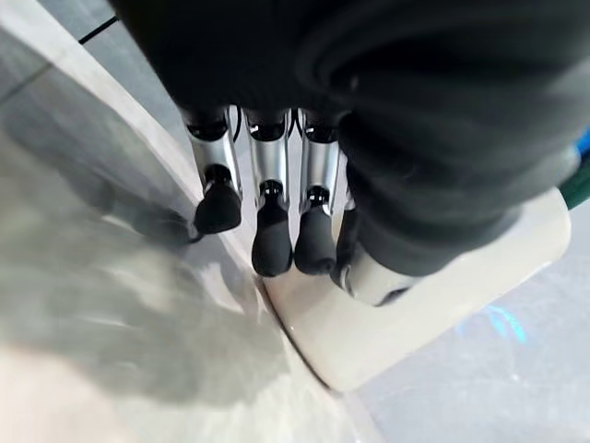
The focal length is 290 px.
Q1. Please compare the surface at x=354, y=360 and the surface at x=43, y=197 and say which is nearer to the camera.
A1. the surface at x=43, y=197

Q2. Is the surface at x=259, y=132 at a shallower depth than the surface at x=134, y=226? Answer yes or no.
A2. no

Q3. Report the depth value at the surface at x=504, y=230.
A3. 0.069 m

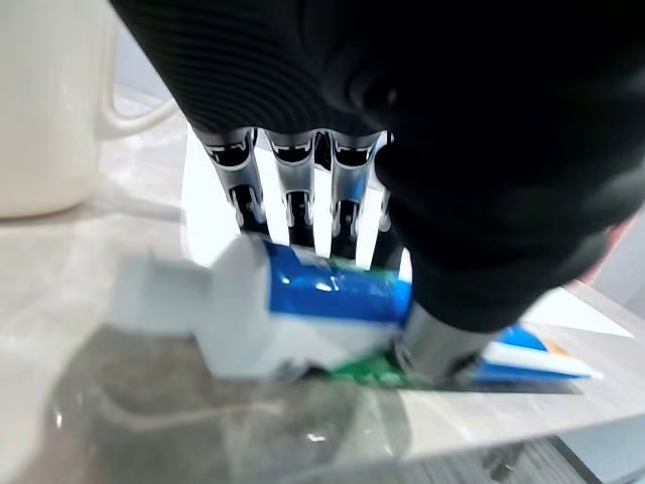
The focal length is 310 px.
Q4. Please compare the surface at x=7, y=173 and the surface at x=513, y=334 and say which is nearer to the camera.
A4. the surface at x=7, y=173

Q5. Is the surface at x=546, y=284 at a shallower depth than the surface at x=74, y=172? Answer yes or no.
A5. yes

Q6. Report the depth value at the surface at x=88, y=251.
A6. 0.126 m

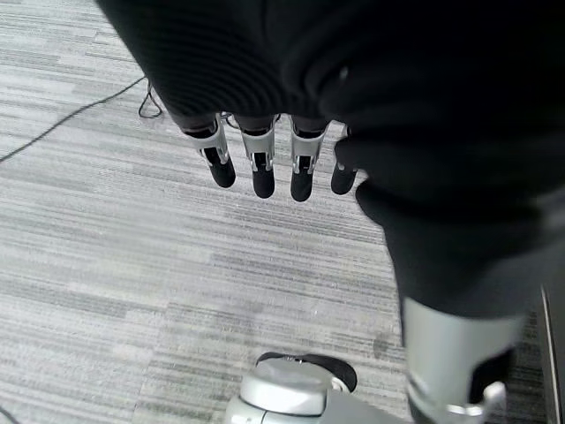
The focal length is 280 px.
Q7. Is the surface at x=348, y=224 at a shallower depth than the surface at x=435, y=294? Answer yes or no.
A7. no

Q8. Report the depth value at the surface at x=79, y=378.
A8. 0.501 m

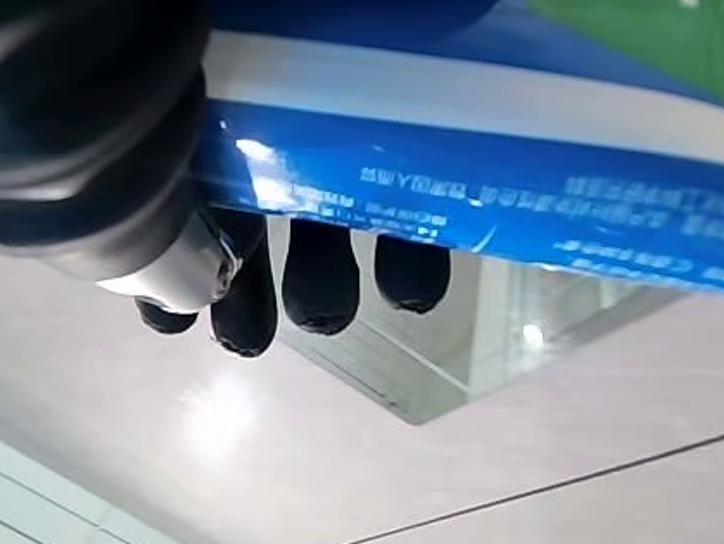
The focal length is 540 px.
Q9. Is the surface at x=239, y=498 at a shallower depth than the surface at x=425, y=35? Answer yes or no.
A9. no

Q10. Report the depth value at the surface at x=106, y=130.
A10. 0.059 m

